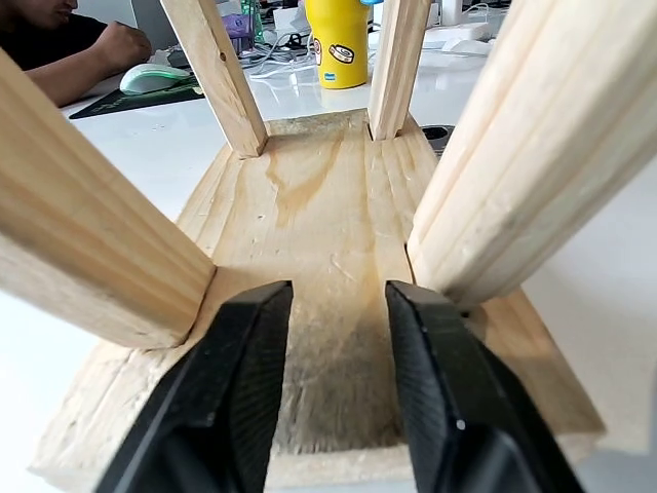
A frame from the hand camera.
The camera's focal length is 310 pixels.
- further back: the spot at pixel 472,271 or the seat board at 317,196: The seat board at 317,196
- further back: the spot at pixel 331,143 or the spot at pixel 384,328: The spot at pixel 331,143
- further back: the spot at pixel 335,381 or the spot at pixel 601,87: The spot at pixel 335,381
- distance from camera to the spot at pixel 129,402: 95 mm
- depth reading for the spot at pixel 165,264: 108 mm
